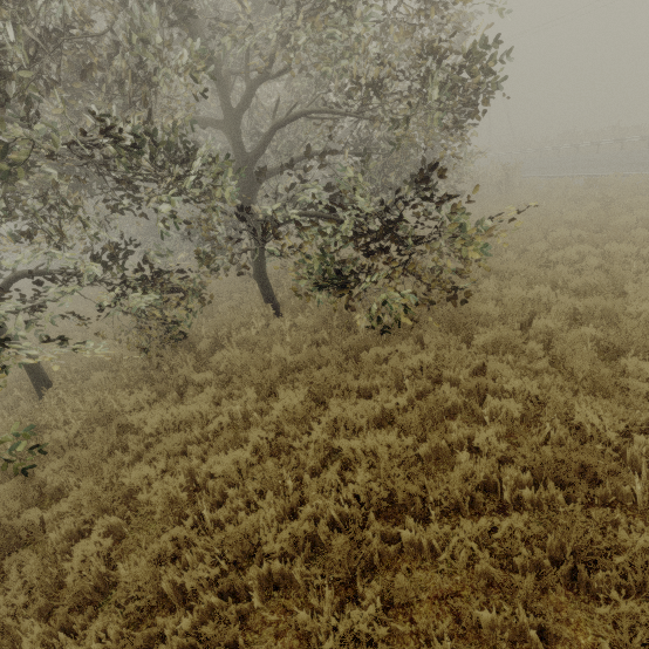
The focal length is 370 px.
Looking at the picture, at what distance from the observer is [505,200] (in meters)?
18.8

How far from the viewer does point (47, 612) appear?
4156 mm

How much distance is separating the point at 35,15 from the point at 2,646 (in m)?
7.37

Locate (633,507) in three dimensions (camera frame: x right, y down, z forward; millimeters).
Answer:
(3305, 1974, 3933)

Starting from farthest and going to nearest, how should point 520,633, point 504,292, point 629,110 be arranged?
1. point 629,110
2. point 504,292
3. point 520,633

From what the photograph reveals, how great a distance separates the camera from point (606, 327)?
6504 mm

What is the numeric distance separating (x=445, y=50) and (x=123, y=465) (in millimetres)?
8669

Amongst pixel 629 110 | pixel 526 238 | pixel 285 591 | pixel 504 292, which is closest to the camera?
pixel 285 591

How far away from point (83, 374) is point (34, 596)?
23.1 feet

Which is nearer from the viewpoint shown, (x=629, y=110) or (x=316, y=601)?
(x=316, y=601)

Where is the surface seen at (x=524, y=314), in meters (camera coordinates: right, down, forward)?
(4.13, -0.18, 7.80)

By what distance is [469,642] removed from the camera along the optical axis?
123 inches

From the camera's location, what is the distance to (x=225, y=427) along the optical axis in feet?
21.2

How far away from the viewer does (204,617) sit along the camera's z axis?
366 centimetres

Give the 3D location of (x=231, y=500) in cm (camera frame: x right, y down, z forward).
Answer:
(-127, 242, 498)

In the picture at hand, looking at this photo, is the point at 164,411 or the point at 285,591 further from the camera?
the point at 164,411

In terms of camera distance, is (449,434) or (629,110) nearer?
(449,434)

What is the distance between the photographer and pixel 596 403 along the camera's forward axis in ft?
15.5

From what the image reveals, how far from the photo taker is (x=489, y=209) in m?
17.6

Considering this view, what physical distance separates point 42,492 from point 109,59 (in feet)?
24.3

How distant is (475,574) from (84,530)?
5042 mm

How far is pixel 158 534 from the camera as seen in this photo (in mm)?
4785

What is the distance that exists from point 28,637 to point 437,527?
442 cm
